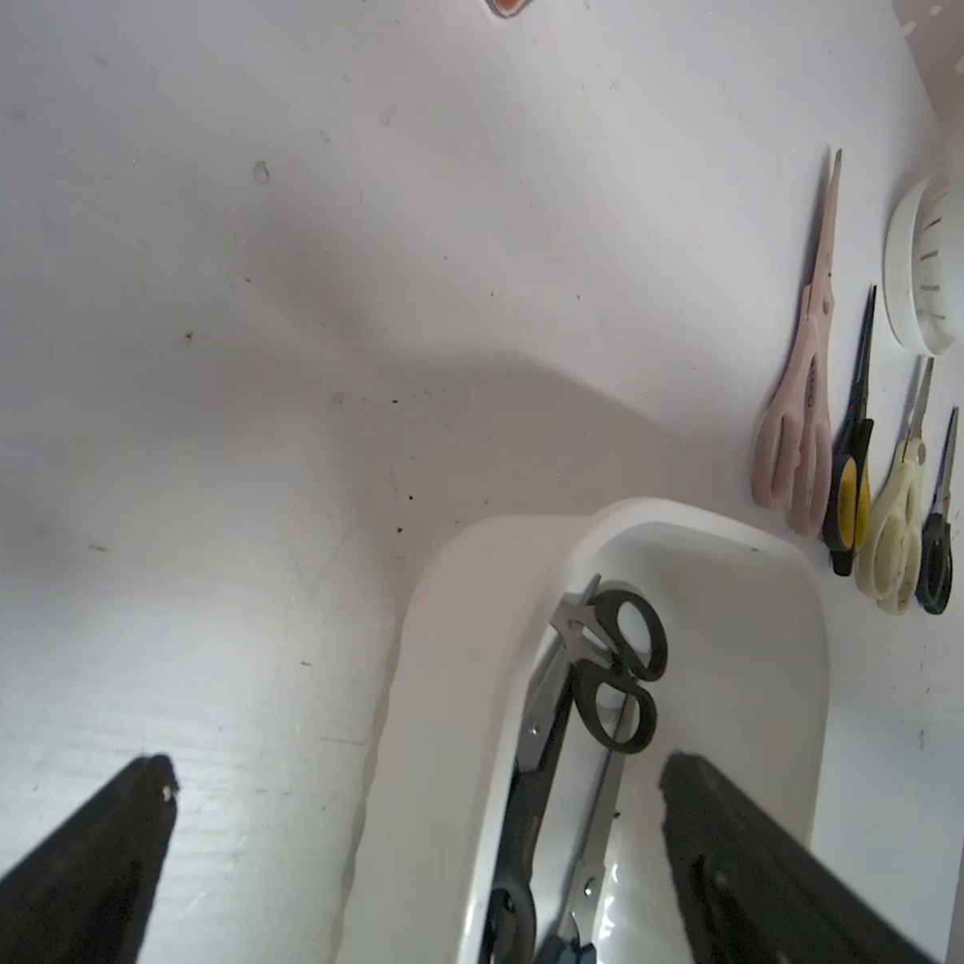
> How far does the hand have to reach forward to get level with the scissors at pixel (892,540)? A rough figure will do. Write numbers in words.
ten inches
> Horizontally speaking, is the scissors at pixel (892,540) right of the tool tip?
yes
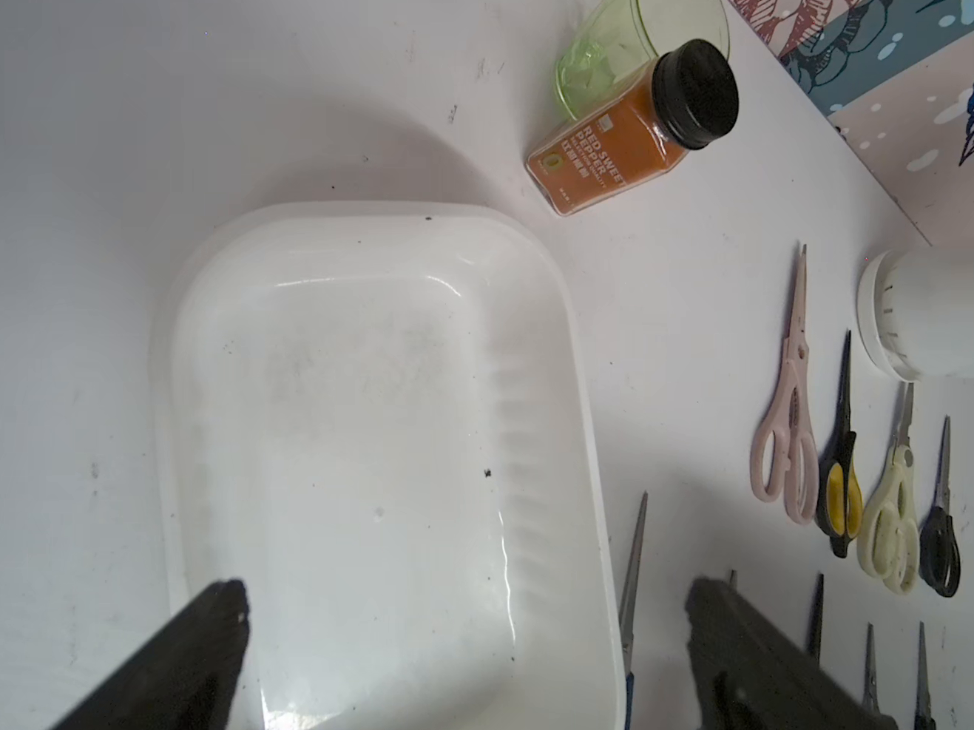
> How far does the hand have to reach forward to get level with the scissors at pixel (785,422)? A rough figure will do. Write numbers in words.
ten inches
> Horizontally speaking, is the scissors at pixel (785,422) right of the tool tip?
yes
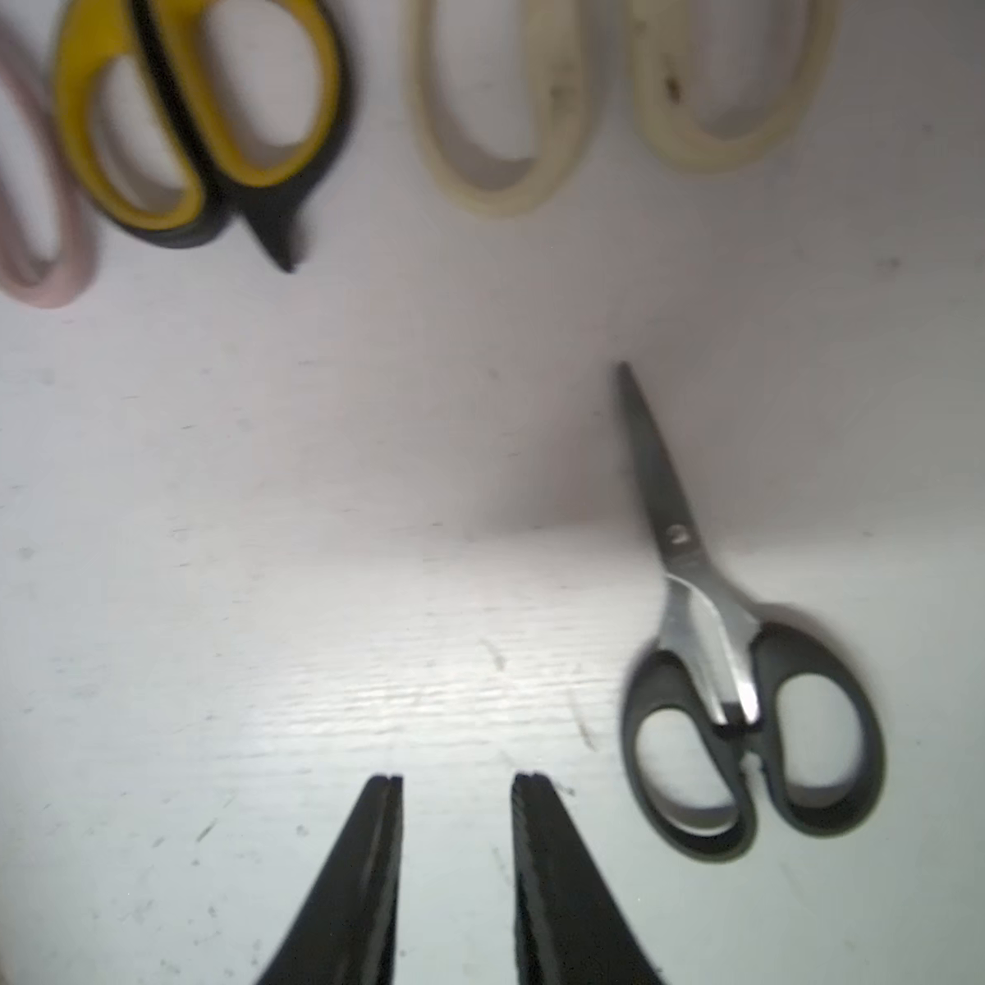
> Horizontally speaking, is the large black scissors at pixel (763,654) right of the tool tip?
yes
